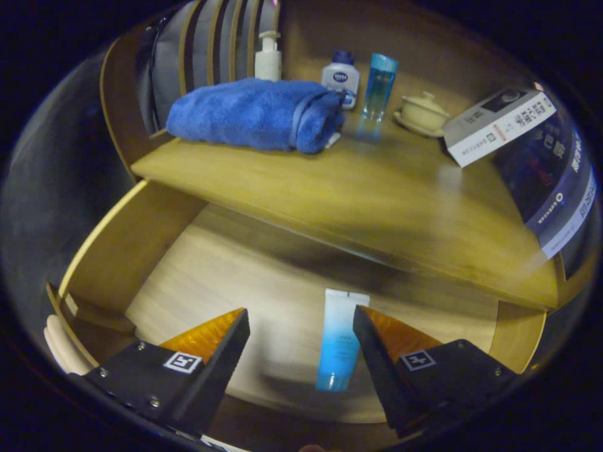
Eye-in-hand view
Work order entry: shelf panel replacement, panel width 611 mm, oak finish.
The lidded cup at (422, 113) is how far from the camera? In this image, the depth of the lidded cup at (422, 113) is roughly 20.5 cm.
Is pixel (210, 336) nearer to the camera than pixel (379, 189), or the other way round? Depth-wise, of pixel (379, 189) and pixel (210, 336), the nearer is pixel (210, 336).
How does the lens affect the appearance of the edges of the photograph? The wide-angle lens produces curved distortion and dark, vignetted corners.
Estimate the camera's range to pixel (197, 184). The range from the camera to pixel (197, 184) is 13.3 cm.
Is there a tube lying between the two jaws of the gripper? Yes, a tube lies between the two jaws of the gripper.
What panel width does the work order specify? 611 mm
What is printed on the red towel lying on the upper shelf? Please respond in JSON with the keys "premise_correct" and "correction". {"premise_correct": false, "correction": "The towel on the upper shelf is blue, not red, and no print is plainly visible on it."}
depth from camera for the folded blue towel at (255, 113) The camera sees the folded blue towel at (255, 113) at a depth of 13.0 cm.
